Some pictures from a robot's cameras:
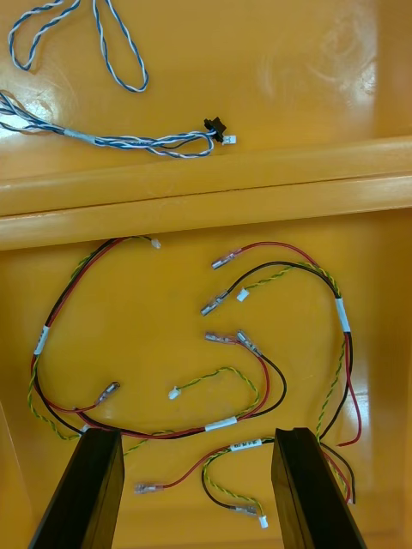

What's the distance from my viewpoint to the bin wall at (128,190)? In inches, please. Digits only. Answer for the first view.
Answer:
5.9
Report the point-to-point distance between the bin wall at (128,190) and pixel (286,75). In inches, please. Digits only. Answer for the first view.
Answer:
4.8
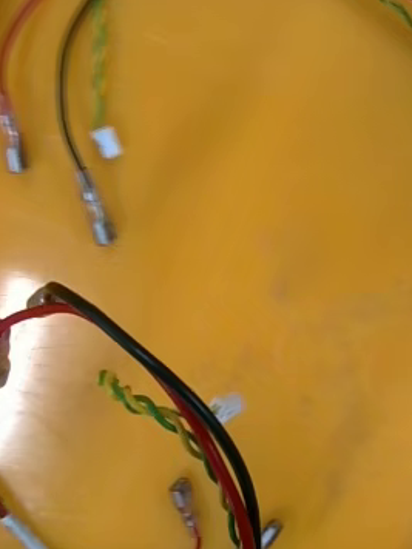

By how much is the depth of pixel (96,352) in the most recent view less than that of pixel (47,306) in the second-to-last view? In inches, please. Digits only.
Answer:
1.3
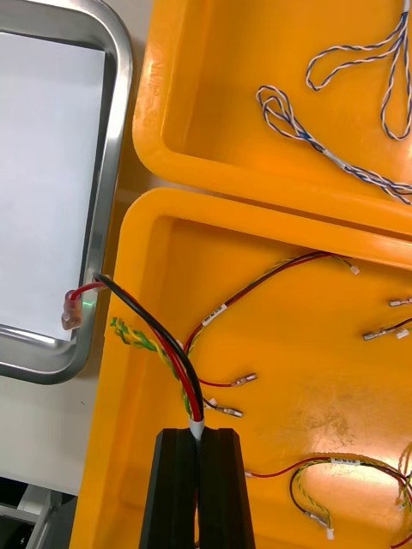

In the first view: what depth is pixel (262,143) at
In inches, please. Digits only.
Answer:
8.0
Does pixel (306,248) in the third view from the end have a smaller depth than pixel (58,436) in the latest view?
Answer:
yes
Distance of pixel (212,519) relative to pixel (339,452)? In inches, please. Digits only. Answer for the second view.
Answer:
2.0
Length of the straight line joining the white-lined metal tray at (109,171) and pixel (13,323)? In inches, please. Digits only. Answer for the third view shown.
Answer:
6.0
